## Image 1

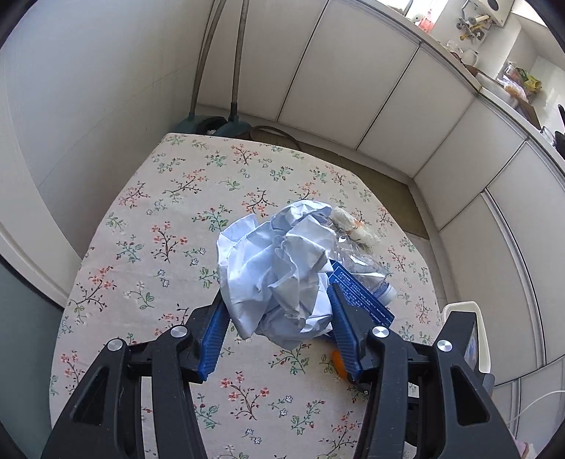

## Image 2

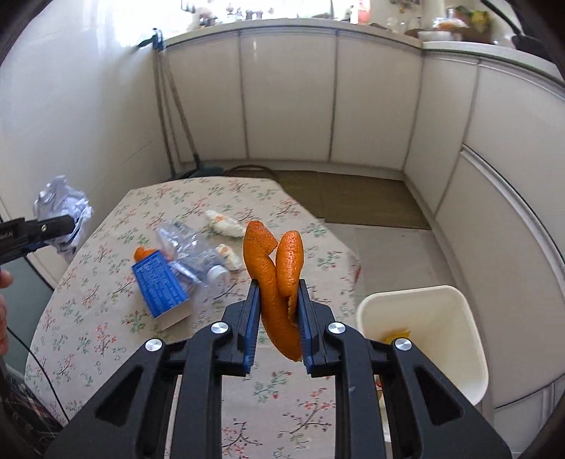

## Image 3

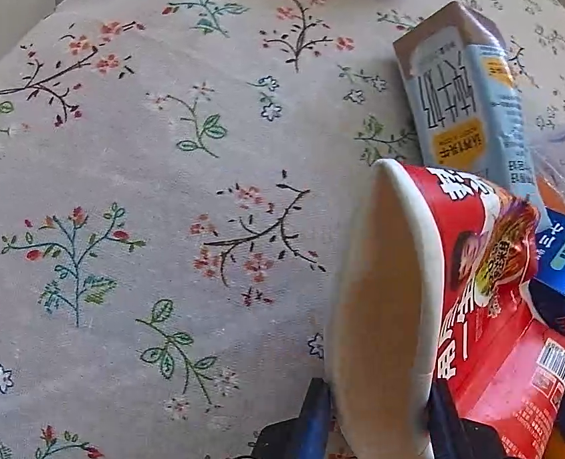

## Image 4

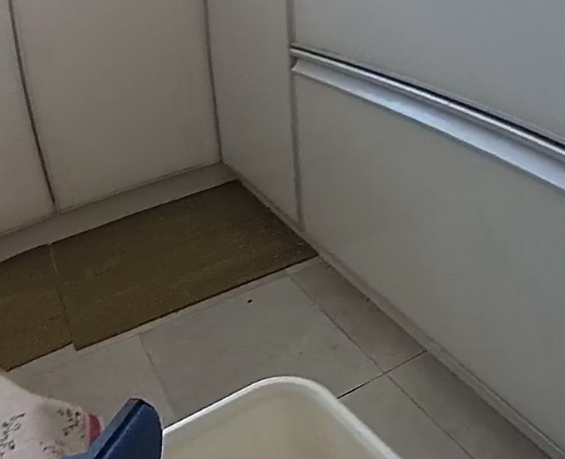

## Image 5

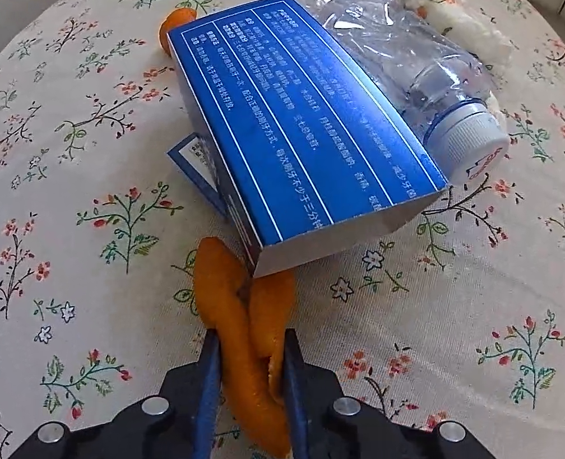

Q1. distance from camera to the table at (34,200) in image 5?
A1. about 16.2 cm

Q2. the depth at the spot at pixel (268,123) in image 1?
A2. about 92.7 cm

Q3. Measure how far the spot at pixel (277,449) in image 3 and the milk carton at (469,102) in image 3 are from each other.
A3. about 15.0 cm

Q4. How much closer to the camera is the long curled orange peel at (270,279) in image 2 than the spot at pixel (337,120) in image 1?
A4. 77.7 cm

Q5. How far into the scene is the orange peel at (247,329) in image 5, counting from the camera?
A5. about 11.3 cm

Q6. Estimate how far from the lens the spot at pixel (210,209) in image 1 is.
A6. about 31.6 cm

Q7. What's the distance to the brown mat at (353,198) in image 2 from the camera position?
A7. about 91.8 cm

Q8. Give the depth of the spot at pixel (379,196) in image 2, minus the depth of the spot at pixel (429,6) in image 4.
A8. 47.4 cm

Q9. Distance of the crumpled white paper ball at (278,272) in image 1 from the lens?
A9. about 9.8 cm

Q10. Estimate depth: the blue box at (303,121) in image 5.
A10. about 9.9 cm

